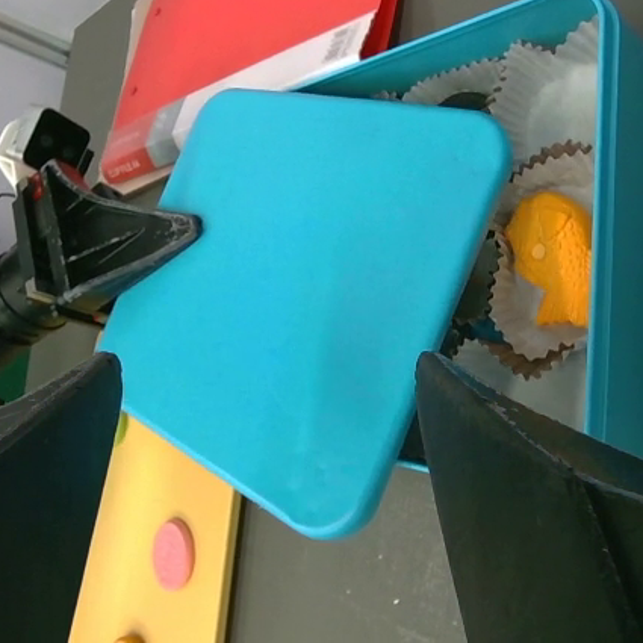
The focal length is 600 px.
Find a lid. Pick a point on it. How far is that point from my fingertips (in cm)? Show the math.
Where the fingertips would meet: pixel (268, 365), depth ≈ 14.9 cm
Lid: pixel (271, 347), depth ≈ 26.4 cm
Forward = object depth - fingertip depth = 26.4 - 14.9 = 11.5 cm
Right of the fingertips ≈ -0.1 cm
Down from the fingertips ≈ 0.7 cm
Total distance = √(forward² + right² + down²) = √(11.5² + (-0.1)² + 0.7²) = 11.5 cm
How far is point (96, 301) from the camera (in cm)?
32.5
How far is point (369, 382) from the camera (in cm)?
23.2
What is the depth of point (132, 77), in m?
0.58
